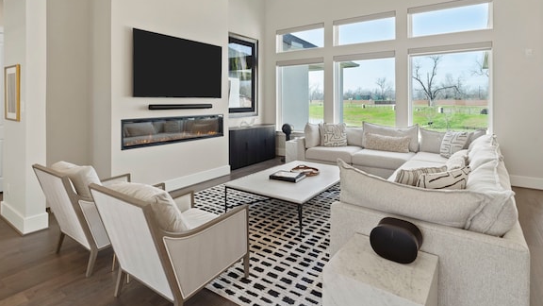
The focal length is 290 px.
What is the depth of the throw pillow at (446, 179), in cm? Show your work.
Opposite edges: (419, 177), (468, 177)
Physical span ≈ 29.9 cm
Apparent span = 468 - 419 = 49 px
Depth = focal length * physical span / apparent span = 290 * 29.9 / 49 = 177.0 cm
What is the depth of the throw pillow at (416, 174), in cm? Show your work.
Opposite edges: (396, 173), (446, 170)
Physical span ≈ 32.4 cm
Apparent span = sqrt((446 - 396)^2 + (173 - 170)^2) = 50 px
Depth = focal length * physical span / apparent span = 290 * 32.4 / 50 = 187.9 cm
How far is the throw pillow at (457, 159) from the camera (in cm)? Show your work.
Opposite edges: (445, 163), (467, 163)
Physical span ≈ 22.3 cm
Apparent span = 467 - 445 = 22 px
Depth = focal length * physical span / apparent span = 290 * 22.3 / 22 = 294.0 cm
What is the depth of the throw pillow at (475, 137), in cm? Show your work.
Opposite edges: (463, 148), (485, 129)
Physical span ≈ 43.2 cm
Apparent span = sqrt((485 - 463)^2 + (148 - 129)^2) = 29 px
Depth = focal length * physical span / apparent span = 290 * 43.2 / 29 = 432.0 cm
